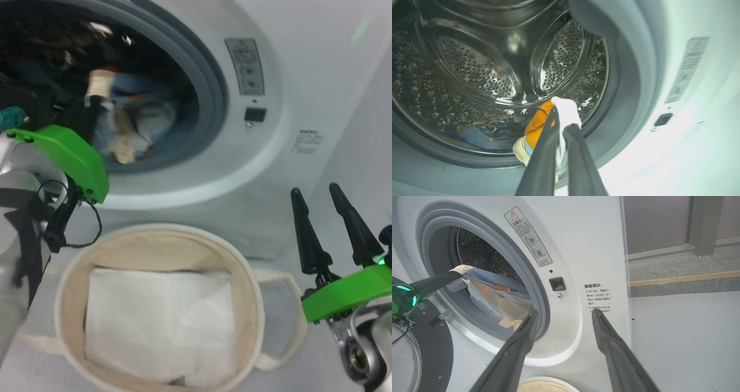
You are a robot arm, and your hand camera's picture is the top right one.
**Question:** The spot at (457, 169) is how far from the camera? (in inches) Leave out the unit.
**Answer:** 9.0

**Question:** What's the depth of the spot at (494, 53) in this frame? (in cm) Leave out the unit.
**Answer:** 40.8

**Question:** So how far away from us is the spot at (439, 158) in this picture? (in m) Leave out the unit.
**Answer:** 0.214

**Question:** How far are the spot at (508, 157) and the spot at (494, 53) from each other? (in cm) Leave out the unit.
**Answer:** 30.5

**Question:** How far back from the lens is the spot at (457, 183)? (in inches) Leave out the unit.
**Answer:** 8.5

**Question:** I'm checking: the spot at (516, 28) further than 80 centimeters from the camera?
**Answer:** nope

